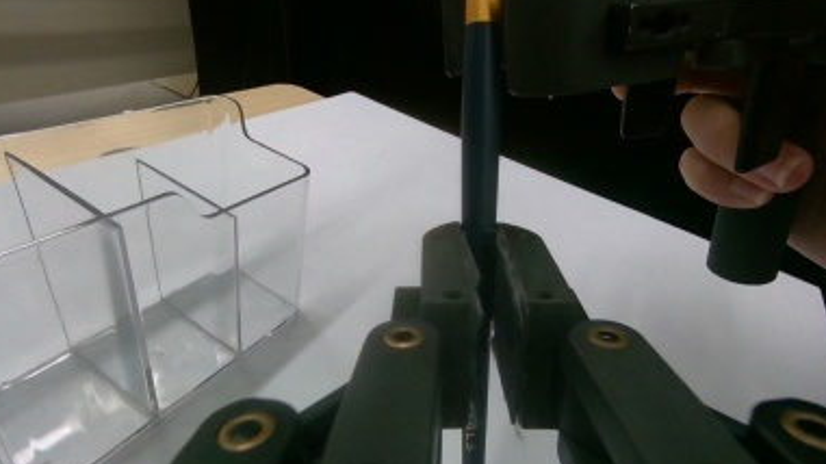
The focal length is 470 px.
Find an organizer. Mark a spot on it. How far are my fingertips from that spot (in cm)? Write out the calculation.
Where the fingertips would meet: pixel (473, 265), depth ≈ 11.4 cm
Organizer: pixel (137, 228), depth ≈ 14.1 cm
Forward = object depth − fingertip depth = 14.1 − 11.4 = 2.7 cm
Right of the fingertips ≈ -9.9 cm
Down from the fingertips ≈ -0.9 cm
Distance = √(forward² + right² + down²) = √(2.7² + (-9.9)² + (-0.9)²) = 10.3 cm
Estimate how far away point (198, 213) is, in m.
0.16
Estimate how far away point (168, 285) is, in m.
0.16
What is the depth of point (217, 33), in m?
1.23
